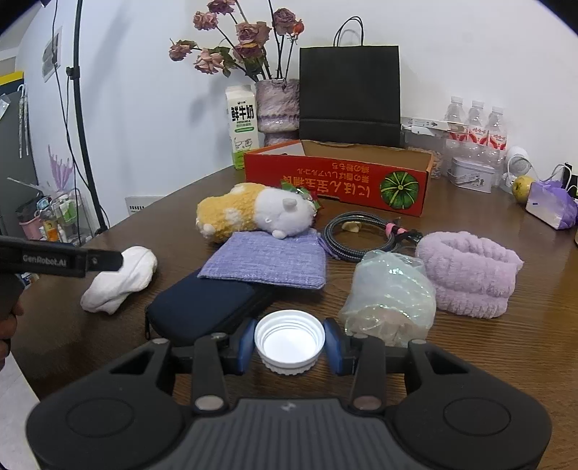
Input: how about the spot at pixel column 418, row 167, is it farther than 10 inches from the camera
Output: yes
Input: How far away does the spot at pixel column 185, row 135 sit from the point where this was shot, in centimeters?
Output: 88.5 centimeters
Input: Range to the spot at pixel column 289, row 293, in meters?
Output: 0.233 meters
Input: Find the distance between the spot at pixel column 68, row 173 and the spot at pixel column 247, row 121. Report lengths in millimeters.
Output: 1488 millimeters
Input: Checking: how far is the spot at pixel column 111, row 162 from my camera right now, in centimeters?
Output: 110.3 centimeters
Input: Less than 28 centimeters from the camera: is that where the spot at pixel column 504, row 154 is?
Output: no
